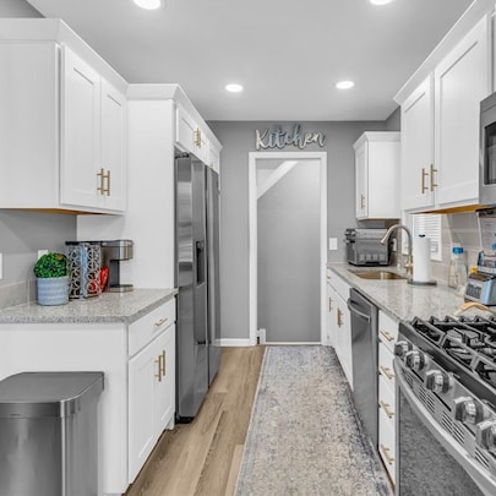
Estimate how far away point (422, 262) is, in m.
2.62
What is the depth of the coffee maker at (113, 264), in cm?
250.4
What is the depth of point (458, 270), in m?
2.44
